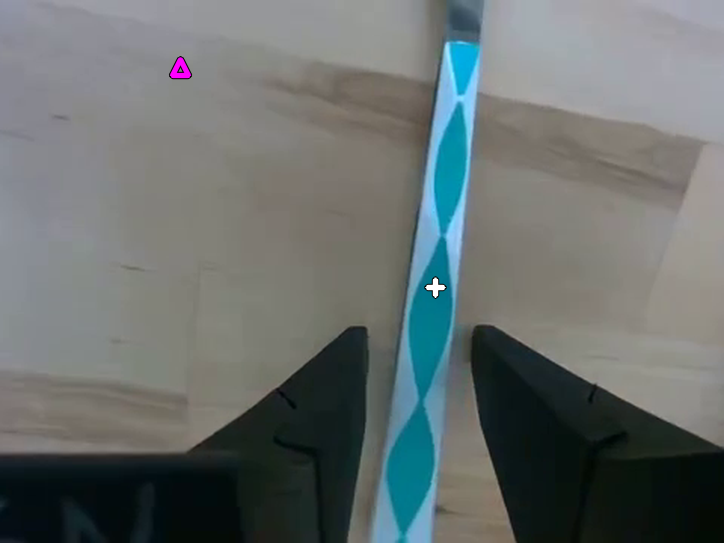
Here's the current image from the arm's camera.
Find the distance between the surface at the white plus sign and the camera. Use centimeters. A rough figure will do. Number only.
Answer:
9
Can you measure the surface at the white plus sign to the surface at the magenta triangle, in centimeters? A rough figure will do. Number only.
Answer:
6
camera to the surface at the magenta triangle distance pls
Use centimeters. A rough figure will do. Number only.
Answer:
8
